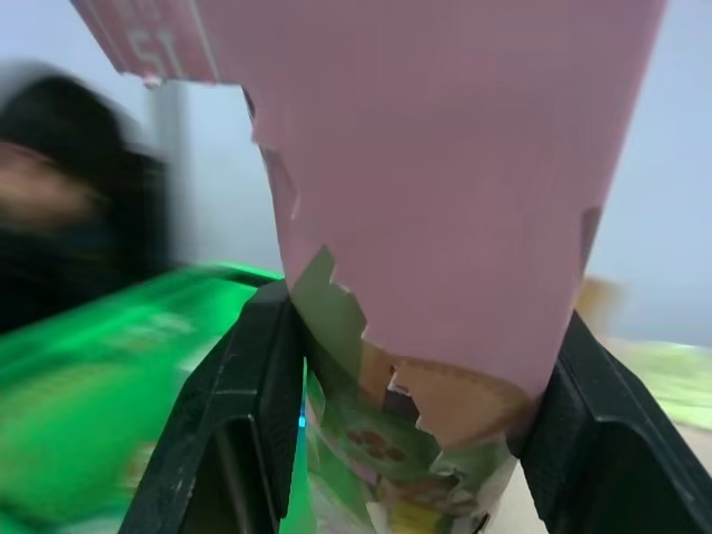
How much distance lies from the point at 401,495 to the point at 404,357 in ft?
0.107

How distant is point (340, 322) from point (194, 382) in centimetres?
2.4

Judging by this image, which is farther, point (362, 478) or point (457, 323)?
point (362, 478)

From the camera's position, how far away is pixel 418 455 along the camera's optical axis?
0.232 ft

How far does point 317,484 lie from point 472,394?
0.163ft

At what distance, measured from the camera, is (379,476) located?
0.251 ft

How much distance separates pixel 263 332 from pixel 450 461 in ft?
0.120

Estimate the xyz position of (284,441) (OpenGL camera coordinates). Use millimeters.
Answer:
(-12, -27, -68)

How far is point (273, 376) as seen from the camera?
2.49 inches

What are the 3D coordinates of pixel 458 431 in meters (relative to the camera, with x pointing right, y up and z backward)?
(0.015, -0.025, -0.066)

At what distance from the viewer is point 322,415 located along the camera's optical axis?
0.079 metres

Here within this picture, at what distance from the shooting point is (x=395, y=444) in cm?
7.1

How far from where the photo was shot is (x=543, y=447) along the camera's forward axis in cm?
6.5

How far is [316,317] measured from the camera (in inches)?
2.57

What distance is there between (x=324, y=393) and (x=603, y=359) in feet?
0.143

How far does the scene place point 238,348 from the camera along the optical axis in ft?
0.222

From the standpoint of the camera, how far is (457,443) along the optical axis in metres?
0.068

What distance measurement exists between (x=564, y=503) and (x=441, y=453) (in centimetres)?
1.9

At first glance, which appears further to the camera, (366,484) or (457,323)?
(366,484)

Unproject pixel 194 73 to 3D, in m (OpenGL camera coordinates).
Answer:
(-0.023, 0.027, -0.060)
